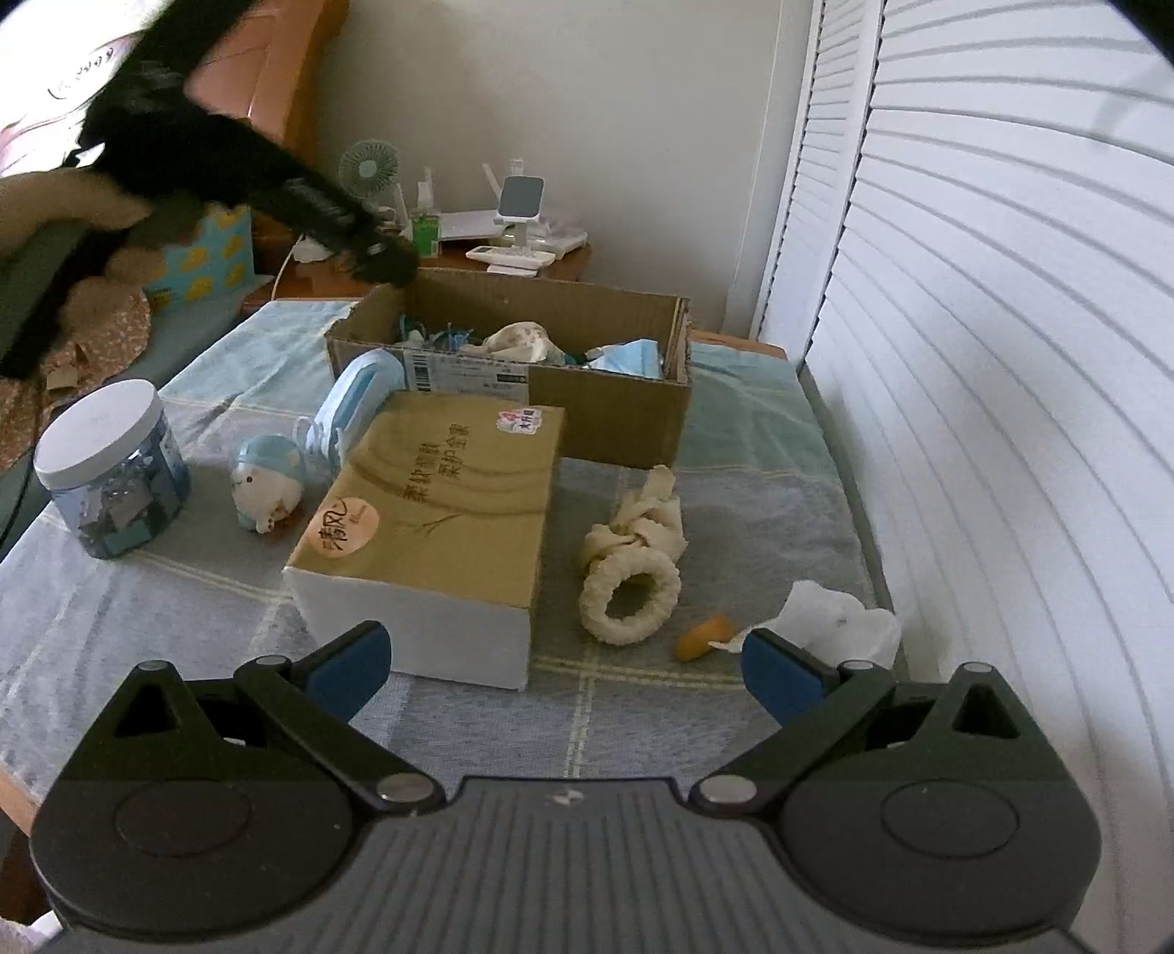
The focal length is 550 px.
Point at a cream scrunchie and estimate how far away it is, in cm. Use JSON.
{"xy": [596, 613], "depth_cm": 23.3}
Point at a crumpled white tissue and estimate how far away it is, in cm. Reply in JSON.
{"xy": [837, 624], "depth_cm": 21.6}
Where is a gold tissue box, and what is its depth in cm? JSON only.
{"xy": [441, 513], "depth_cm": 21.0}
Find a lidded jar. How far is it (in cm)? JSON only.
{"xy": [111, 469], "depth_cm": 22.6}
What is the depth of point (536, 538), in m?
0.207
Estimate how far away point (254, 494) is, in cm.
25.9
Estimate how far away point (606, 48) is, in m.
0.699
